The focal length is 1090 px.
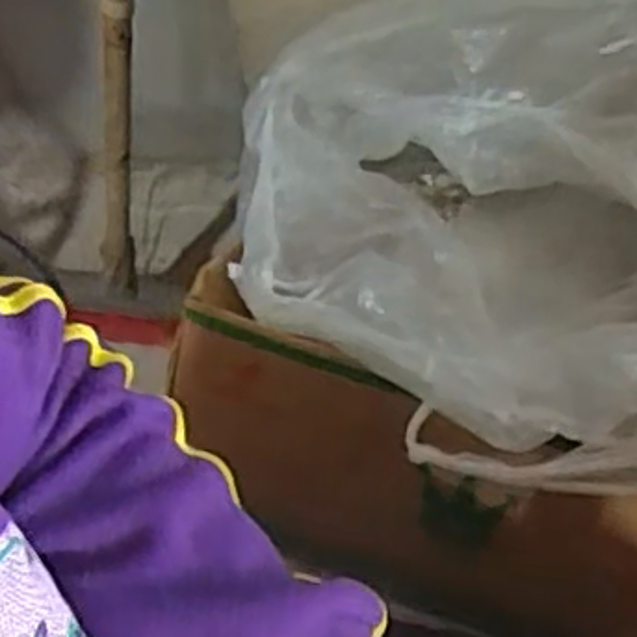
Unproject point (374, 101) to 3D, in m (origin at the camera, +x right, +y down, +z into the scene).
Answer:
(0.038, -0.144, 0.727)

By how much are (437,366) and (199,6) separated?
0.615 meters

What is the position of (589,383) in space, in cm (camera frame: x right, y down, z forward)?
(13.7, 3.3, 54.1)

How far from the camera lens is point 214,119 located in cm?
118.9

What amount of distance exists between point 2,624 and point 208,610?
0.213 feet

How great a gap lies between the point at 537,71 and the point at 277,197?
184mm

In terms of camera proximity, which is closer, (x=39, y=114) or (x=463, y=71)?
(x=463, y=71)

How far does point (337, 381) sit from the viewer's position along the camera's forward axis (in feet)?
2.179

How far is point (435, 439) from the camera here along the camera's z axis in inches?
24.16

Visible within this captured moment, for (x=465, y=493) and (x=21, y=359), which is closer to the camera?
(x=21, y=359)

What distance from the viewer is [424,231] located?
0.655 meters

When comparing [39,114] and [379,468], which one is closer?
[379,468]

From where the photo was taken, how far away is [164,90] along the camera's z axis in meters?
1.168

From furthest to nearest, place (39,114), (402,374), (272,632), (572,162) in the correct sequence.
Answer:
(39,114), (572,162), (402,374), (272,632)

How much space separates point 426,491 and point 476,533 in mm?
42

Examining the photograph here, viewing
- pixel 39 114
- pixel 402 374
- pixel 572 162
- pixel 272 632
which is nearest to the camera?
pixel 272 632

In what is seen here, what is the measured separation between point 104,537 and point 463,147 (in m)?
0.405

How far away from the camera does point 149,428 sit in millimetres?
384

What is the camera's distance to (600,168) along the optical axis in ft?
2.133

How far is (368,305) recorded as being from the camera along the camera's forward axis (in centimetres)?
59.4

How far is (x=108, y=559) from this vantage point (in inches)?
13.41

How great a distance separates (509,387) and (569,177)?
0.182m

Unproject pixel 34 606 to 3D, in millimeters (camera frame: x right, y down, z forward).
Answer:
(-73, 75, 292)
